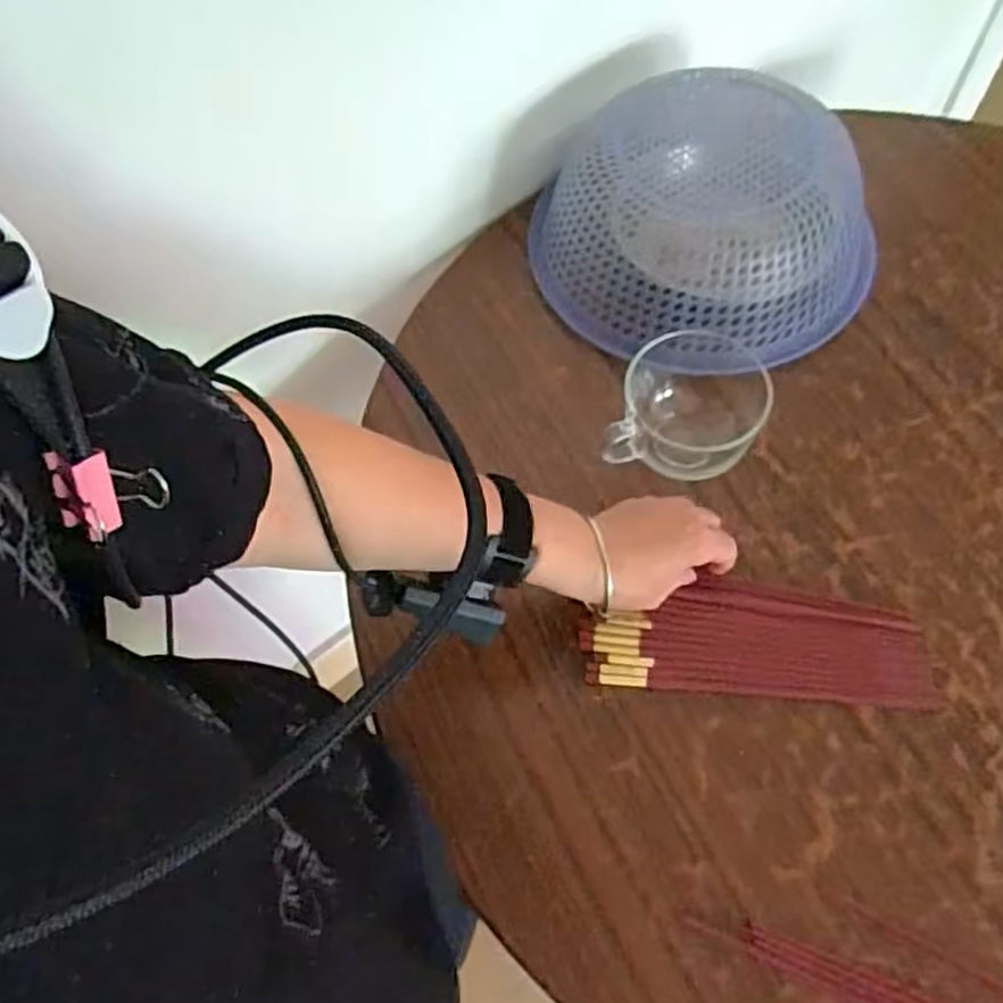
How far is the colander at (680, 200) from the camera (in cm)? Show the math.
Edges: (527, 237), (876, 237)
Actual size ≈ 30.2 cm
Size in pixels = 876 - 527 = 349 px
Focal length ≈ 770 px
Distance from the camera = focal length · actual size / size in pixels = 770 · 30.2 / 349 = 66.6 cm
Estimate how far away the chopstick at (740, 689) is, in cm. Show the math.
Edges: (586, 676), (940, 701)
Actual size ≈ 24.8 cm
Size in pixels = √((940 - 586)² + (701 - 676)²) = 355 px
Distance from the camera = focal length · actual size / size in pixels = 770 · 24.8 / 355 = 53.8 cm
